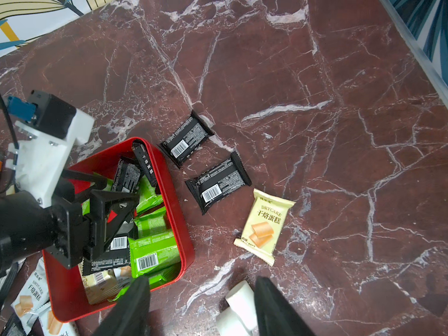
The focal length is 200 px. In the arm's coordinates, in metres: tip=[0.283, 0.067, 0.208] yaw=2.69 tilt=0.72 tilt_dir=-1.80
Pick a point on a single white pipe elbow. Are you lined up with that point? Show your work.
Single white pipe elbow: at (235, 321)
Going straight down, the gripper lands at: (227, 246)
Gap right in the picture ≈ 0.009 m
Gap up in the picture ≈ -0.077 m
Picture right, in the arm's axes = (cos(yaw), sin(yaw)) = (cos(2.69), sin(2.69)) = (-0.900, 0.436)
Picture up, in the arm's axes = (-sin(yaw), cos(yaw)) = (-0.436, -0.900)
Move = gap right × picture right + gap up × picture up = 0.009 × (-0.900, 0.436) + (-0.077) × (-0.436, -0.900) = (0.025, 0.073) m
New position = tip + move = (0.283, 0.067) + (0.025, 0.073) = (0.308, 0.140) m
Length of the move = √(0.025² + 0.073²) = 0.077 m
Lined up (within 0.02 m)? 0.077 ≥ 0.02, so no
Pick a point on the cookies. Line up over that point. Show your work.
Cookies: at (153, 256)
Going straight down, the gripper lands at: (227, 246)
Gap right in the picture ≈ -0.095 m
Gap up in the picture ≈ -0.012 m
Picture right, in the arm's axes = (cos(yaw), sin(yaw)) = (cos(2.69), sin(2.69)) = (-0.900, 0.436)
Picture up, in the arm's axes = (-sin(yaw), cos(yaw)) = (-0.436, -0.900)
Move = gap right × picture right + gap up × picture up = -0.095 × (-0.900, 0.436) + (-0.012) × (-0.436, -0.900) = (0.091, -0.031) m
New position = tip + move = (0.283, 0.067) + (0.091, -0.031) = (0.374, 0.036) m
Length of the move = √(0.091² + (-0.031)²) = 0.096 m
Already lined up (within 0.02 m)? 0.096 ≥ 0.02, so no
